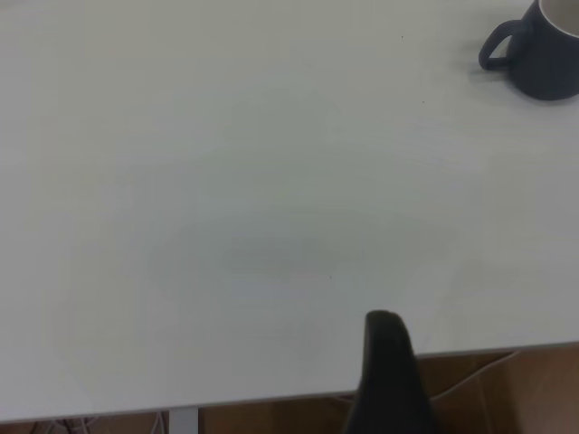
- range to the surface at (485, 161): 0.542 m
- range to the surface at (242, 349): 0.464 m
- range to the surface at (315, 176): 0.536 m
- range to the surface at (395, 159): 0.543 m
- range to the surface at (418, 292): 0.484 m
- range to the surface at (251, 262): 0.498 m
